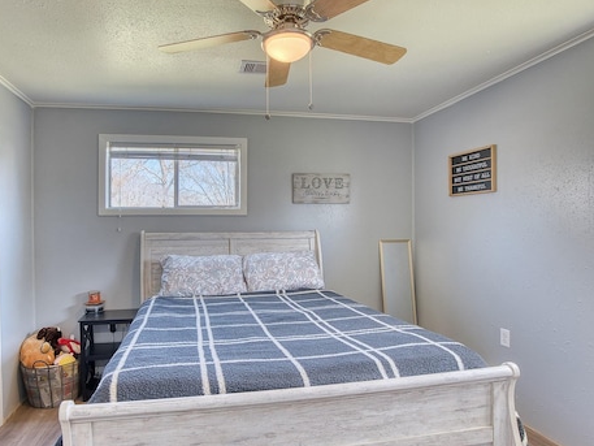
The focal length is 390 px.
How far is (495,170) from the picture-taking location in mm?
3044

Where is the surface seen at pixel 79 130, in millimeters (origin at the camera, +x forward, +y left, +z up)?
(3192, 1903, 807)

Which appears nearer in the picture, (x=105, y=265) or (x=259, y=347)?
(x=259, y=347)

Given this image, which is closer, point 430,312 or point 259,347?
point 259,347

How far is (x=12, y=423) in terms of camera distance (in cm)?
244

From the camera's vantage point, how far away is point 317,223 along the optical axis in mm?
3778

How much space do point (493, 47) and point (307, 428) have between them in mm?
2391

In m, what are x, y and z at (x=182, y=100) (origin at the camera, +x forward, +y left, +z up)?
(3.18, 0.97, 1.02)

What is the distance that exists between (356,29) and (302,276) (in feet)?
6.01

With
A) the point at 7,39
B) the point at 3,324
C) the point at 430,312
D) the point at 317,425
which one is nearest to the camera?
the point at 317,425

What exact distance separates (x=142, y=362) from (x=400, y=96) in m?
2.89

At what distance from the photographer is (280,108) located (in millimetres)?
3533

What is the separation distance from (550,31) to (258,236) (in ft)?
7.92

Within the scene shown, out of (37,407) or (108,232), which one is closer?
(37,407)

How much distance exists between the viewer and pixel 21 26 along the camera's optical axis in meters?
1.91

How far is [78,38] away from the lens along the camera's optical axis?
2.06 m

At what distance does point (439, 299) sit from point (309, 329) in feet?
6.68

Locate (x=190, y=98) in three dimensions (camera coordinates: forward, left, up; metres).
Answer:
(3.13, 0.89, 1.03)

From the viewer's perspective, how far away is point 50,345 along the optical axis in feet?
9.20

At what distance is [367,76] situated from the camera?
112 inches

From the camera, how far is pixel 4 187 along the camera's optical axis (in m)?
2.55

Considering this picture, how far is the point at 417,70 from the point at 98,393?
2721mm

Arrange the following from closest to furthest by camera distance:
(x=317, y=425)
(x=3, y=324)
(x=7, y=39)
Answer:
(x=317, y=425), (x=7, y=39), (x=3, y=324)
